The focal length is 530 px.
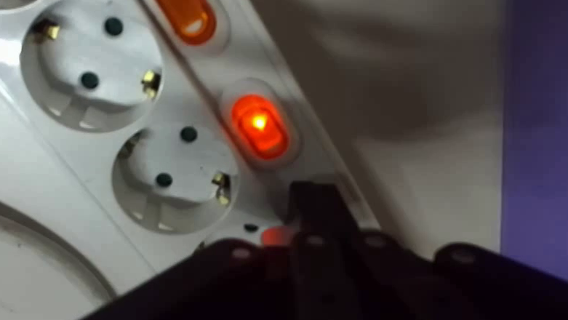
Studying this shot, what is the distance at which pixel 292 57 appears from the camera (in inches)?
7.64

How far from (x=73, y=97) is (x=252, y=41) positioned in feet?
0.197

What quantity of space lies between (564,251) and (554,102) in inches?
2.86

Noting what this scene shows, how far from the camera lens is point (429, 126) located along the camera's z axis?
21.5 cm

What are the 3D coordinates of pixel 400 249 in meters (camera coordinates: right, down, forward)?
(0.027, 0.021, 0.131)

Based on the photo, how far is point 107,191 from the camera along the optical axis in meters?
0.165

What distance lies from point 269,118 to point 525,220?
137 mm

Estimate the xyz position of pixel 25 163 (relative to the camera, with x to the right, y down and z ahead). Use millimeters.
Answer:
(-98, 1, 192)

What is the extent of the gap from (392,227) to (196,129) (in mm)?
101

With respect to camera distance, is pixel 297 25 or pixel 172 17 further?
pixel 297 25

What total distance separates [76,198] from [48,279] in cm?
4.1

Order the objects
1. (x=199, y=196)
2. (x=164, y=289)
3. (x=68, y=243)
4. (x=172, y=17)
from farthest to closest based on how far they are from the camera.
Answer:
1. (x=68, y=243)
2. (x=199, y=196)
3. (x=172, y=17)
4. (x=164, y=289)

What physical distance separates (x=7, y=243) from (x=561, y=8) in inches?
8.80

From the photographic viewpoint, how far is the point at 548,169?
0.232m

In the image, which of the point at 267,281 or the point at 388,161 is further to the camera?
the point at 388,161

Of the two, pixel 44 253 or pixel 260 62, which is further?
pixel 44 253

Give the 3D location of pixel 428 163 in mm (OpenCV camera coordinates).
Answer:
(57, 1, 222)

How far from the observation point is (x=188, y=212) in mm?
181

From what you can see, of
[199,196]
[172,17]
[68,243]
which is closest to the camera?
[172,17]

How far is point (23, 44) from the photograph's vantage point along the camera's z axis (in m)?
0.143

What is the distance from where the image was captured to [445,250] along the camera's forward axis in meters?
0.130

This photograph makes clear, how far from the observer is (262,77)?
16.1 cm

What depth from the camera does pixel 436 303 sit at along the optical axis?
0.101 meters
